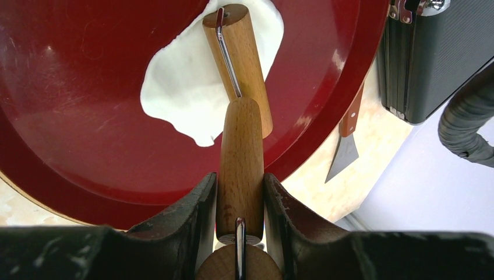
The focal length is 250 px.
From the dough at <184, 97> to the wooden roller at <239, 201>: what is the 3D move in camera-relative left/right, up/down and forward/back? Give it in cm.

4.3 centimeters right, 6.2 centimeters down, 6.9 centimeters back.

Is the width of the wooden roller larger than 1 centimeter?

Yes.

To end up at the black case at <434, 51>, does the wooden roller have to move farther from the camera or closer to it?

Farther.

If the black case at <434, 51> were slid to the wooden roller, which way would it move in the image, down or up?

Down.

which direction does the wooden roller need to be dragged to reach the black case at <434, 51>, right or left?

Right.

